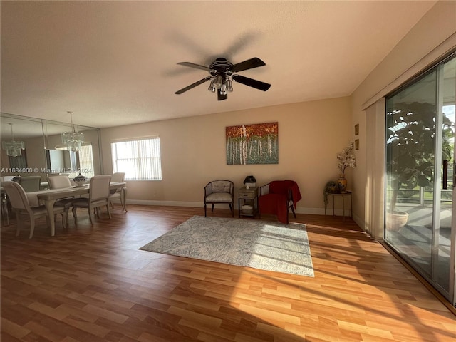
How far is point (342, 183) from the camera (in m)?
3.42
